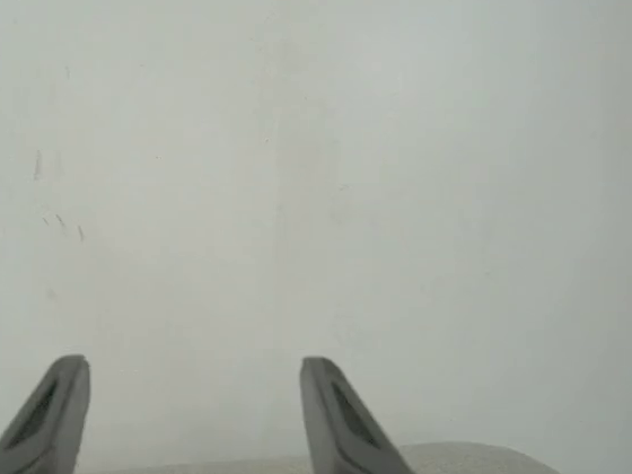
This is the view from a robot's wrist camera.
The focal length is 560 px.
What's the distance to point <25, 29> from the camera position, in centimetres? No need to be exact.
47 cm
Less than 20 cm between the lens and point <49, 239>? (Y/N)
N
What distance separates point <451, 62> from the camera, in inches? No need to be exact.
23 in
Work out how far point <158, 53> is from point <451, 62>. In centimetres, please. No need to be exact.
28 cm
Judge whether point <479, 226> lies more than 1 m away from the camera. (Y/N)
N
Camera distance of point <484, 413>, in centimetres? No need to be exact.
68 cm
